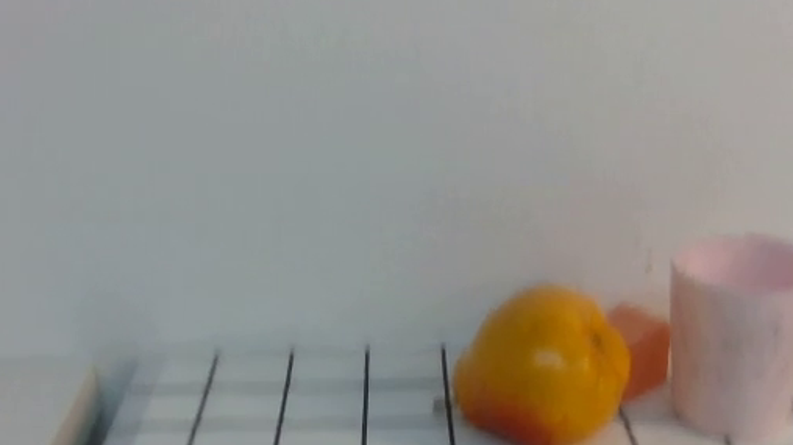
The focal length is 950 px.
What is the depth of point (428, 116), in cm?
54.6
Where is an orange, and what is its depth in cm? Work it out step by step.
Location: (540, 366)
Endpoints: (515, 441), (575, 291)
Size in pixels = √((575 − 515)² + (441 − 291)²) = 162 px
True size ≈ 8.6 cm
Distance from the camera = focal length × true size ÷ size in pixels = 950 × 8.6 ÷ 162 = 50.4 cm
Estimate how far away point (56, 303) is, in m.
0.609
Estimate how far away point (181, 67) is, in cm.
53.3
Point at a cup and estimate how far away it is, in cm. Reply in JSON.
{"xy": [745, 333], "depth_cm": 48.2}
